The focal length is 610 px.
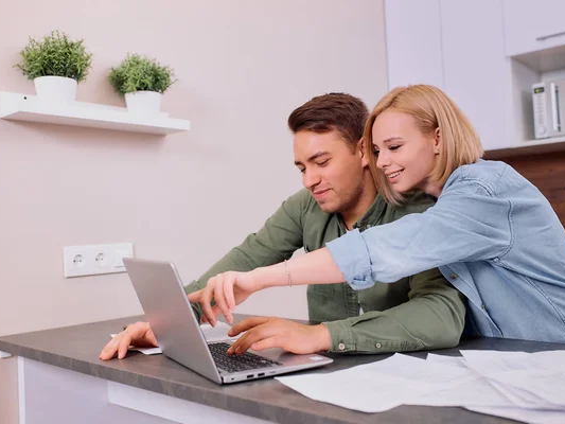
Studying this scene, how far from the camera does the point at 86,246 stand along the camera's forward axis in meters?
1.81

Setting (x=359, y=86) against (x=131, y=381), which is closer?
(x=131, y=381)

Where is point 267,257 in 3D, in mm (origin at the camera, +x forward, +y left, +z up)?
(1663, 40, -123)

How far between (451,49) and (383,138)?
68.0 inches

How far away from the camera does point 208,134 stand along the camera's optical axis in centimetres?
219

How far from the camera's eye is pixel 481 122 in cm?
273

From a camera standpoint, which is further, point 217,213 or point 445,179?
point 217,213

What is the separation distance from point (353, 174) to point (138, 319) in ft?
2.40

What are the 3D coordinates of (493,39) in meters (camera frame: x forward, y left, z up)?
(2.68, -0.93, 0.76)

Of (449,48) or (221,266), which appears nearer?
(221,266)

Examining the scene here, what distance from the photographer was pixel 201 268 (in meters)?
2.12

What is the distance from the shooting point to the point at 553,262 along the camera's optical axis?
1180mm

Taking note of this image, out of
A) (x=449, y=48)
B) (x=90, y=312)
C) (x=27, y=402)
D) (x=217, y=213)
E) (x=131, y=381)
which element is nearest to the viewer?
(x=131, y=381)

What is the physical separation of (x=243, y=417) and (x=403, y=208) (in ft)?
2.33

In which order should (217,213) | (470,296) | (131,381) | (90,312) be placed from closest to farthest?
(131,381) < (470,296) < (90,312) < (217,213)

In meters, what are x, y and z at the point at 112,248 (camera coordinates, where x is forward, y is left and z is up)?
(1.87, 0.52, -0.11)

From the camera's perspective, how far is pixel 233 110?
228cm

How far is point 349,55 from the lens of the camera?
2825mm

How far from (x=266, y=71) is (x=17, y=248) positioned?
120 centimetres

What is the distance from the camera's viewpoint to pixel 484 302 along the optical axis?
1205 millimetres

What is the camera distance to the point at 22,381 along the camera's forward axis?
1.42 m

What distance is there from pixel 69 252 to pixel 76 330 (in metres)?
0.33

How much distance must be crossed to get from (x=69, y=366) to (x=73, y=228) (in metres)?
0.70
